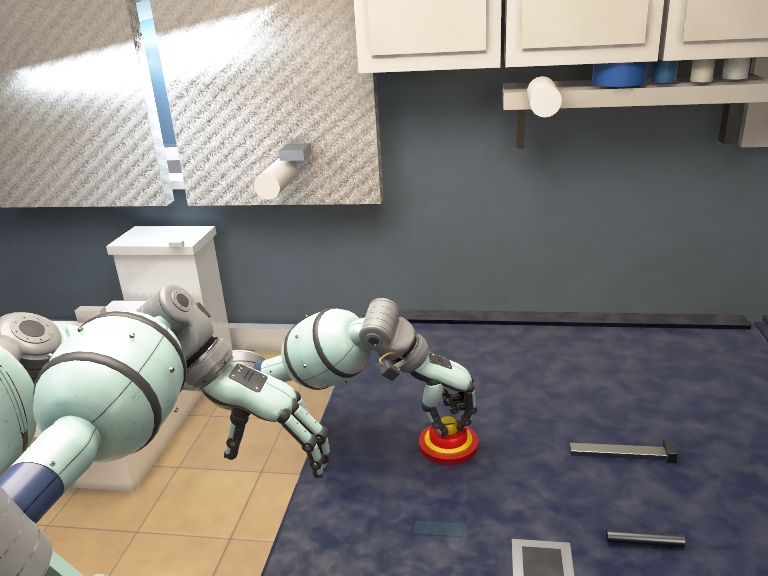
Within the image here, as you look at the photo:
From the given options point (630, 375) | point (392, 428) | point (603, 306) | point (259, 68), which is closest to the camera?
point (392, 428)

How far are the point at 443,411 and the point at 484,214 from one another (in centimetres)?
182.8

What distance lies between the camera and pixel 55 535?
2.258 meters

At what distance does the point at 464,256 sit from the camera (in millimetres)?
3028

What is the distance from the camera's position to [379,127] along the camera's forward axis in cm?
283.7

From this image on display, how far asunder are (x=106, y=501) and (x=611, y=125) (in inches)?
94.91

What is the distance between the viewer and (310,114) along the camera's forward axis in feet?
8.743

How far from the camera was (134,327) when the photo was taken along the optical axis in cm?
63.1

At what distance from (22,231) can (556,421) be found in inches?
119.97

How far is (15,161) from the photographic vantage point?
9.664 ft

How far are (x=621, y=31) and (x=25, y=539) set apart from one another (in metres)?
2.238

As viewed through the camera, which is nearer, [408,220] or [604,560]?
[604,560]

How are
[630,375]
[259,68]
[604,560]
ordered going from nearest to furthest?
1. [604,560]
2. [630,375]
3. [259,68]

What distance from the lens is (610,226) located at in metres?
2.872

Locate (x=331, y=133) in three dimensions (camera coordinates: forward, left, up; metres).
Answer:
(2.685, 0.212, 0.623)

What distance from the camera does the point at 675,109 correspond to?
2.635 m

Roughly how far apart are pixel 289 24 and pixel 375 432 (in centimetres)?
188.1

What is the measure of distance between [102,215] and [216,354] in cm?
276.7

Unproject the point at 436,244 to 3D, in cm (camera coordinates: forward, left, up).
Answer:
(302.4, -23.8, 19.8)

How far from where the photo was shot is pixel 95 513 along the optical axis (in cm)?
234.3

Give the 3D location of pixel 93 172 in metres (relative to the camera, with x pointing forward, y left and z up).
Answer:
(2.913, 1.271, 0.505)

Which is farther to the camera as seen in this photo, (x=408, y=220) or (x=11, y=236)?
(x=11, y=236)

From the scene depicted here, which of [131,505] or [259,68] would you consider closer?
[131,505]
